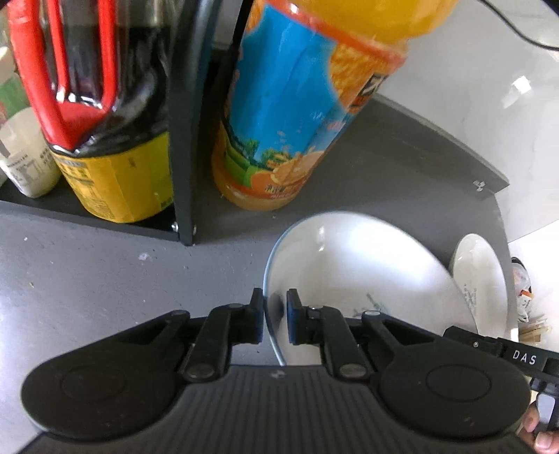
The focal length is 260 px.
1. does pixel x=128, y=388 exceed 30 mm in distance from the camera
Yes
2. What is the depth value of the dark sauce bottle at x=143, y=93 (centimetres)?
Roughly 9.1 cm
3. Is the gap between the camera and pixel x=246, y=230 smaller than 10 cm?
No
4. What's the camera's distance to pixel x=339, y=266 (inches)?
Roughly 8.3 in
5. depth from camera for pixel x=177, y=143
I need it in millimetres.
Roughly 89 mm
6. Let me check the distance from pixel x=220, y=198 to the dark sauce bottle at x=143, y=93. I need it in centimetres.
Roughly 13.6 cm
